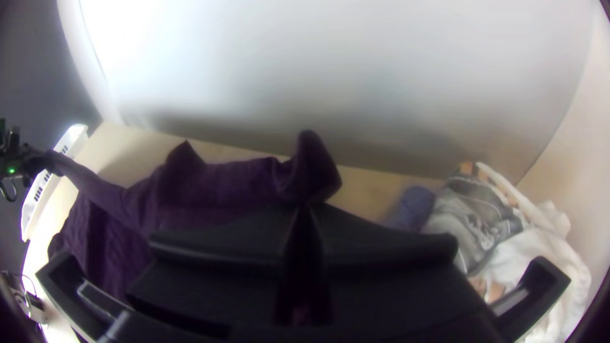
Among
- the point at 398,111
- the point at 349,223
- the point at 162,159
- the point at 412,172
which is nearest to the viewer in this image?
the point at 349,223

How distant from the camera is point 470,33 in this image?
281 mm

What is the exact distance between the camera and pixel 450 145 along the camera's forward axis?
0.470 m

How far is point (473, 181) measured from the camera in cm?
19.1

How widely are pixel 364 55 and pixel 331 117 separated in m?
0.178

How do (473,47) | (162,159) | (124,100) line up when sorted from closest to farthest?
(473,47), (162,159), (124,100)

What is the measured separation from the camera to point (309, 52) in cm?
42.3

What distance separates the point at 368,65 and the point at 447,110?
0.688ft

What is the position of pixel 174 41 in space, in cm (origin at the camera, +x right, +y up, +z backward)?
(-37.3, 29.6, -48.7)

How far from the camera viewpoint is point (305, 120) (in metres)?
0.553

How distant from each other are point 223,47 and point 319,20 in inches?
9.80

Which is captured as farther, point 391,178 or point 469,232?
point 391,178

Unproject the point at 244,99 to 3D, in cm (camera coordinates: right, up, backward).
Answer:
(-16.4, 12.5, -56.5)

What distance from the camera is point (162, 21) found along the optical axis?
447 millimetres

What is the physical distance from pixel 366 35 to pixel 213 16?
0.346 metres

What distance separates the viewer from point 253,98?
1.816ft

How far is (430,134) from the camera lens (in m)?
0.471

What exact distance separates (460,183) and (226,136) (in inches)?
26.55

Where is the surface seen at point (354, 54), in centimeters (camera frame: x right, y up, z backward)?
(9.6, 17.9, -39.9)

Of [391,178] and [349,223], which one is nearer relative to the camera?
[349,223]

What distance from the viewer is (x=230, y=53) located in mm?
474

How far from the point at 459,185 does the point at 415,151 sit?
344mm

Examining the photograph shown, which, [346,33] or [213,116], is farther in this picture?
[213,116]
